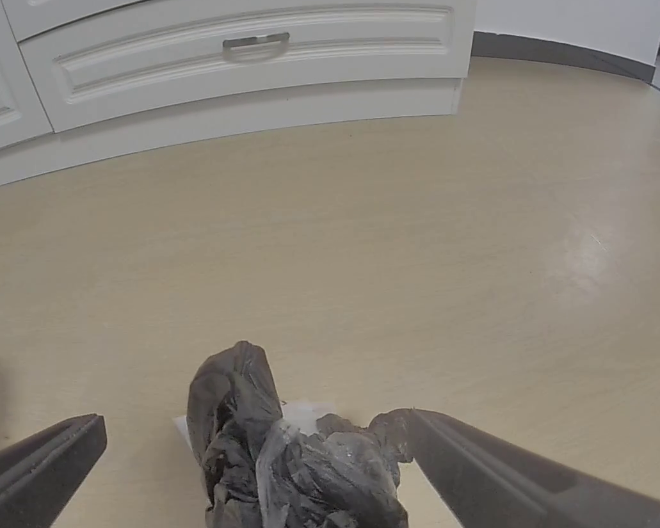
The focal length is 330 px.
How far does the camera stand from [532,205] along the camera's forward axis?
1.476 ft

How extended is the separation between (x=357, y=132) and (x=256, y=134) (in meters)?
0.186

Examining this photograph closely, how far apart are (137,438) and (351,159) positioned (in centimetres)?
46.4

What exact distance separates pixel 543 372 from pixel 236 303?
0.294 m

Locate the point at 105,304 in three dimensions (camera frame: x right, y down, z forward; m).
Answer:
(-0.237, 0.046, 0.302)

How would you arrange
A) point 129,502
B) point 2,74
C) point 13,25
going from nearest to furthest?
point 129,502 < point 13,25 < point 2,74

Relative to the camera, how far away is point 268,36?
0.460 m

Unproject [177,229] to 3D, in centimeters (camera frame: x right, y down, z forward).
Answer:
(-19.2, -4.4, 39.0)

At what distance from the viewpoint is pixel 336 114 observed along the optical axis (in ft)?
1.980

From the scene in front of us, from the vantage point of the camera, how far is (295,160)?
511 mm

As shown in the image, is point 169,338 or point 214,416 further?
point 169,338

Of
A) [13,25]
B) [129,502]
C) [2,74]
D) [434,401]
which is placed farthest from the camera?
[2,74]

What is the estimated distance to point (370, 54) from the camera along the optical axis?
524 millimetres

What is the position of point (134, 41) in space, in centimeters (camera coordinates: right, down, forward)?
(-29.4, -36.0, 40.0)

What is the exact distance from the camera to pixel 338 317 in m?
0.311

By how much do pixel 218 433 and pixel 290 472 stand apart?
0.079 feet

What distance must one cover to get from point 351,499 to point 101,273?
0.372 meters

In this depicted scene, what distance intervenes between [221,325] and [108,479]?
0.165m

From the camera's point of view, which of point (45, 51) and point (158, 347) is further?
point (45, 51)

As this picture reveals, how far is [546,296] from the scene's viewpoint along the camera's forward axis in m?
0.337

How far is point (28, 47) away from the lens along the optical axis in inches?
13.06

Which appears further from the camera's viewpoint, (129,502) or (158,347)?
(158,347)

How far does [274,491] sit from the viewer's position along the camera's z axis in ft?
0.265
